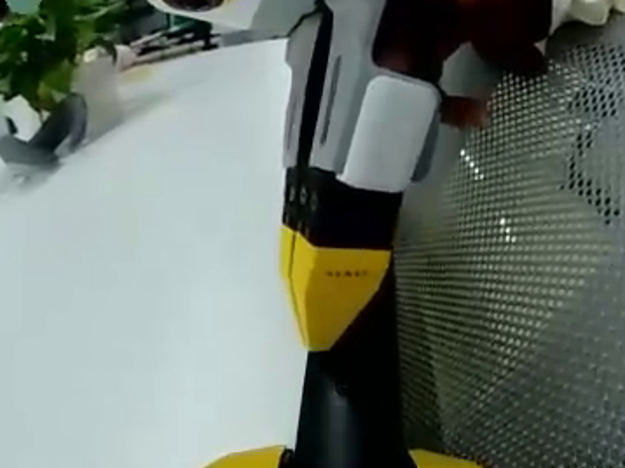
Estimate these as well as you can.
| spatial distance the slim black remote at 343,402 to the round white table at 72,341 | 6.5in |
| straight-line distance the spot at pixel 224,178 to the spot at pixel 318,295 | 8.6in |
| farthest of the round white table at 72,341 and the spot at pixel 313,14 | the round white table at 72,341 |
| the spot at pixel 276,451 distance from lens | 3.8in |
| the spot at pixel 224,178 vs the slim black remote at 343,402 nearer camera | the slim black remote at 343,402 |
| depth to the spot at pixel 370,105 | 3.3in |
